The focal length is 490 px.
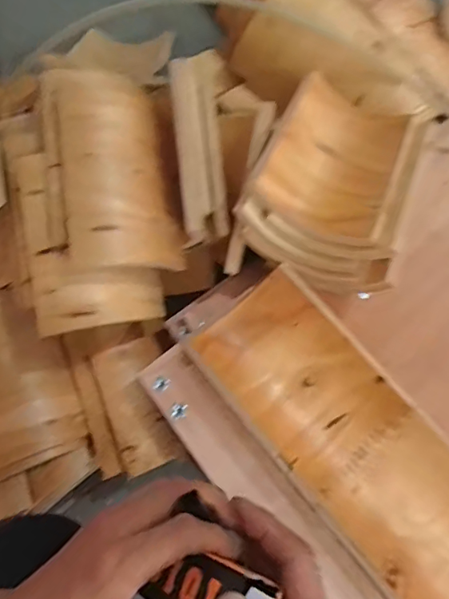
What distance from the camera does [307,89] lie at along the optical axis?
554mm

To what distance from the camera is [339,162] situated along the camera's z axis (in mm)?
532

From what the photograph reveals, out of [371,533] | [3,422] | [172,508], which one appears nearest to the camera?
[172,508]

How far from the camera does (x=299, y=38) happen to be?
583 millimetres

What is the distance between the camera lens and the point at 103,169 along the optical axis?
505mm

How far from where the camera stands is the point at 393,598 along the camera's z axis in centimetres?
48.3

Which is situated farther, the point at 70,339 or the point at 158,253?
the point at 70,339

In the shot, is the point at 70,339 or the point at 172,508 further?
the point at 70,339

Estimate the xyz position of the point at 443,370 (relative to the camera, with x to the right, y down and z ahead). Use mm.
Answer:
(246, 77, 564)

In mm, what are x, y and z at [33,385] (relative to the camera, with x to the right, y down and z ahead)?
(-222, 98, 577)

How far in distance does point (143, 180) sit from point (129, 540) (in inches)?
14.53

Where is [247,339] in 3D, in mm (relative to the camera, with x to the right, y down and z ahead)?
(25, 41, 539)

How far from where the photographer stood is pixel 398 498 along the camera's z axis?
0.52 meters

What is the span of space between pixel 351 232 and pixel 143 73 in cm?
41.4

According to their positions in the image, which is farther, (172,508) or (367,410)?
(367,410)

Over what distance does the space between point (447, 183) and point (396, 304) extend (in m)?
0.17

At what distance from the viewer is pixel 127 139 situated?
1.782ft

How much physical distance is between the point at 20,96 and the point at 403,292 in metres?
0.59

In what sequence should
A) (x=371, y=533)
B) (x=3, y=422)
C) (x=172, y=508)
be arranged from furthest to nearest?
(x=3, y=422), (x=371, y=533), (x=172, y=508)

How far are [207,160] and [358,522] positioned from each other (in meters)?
0.40

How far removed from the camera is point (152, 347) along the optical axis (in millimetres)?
619

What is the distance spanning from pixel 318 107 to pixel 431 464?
403mm

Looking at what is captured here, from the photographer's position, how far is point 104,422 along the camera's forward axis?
23.48 inches
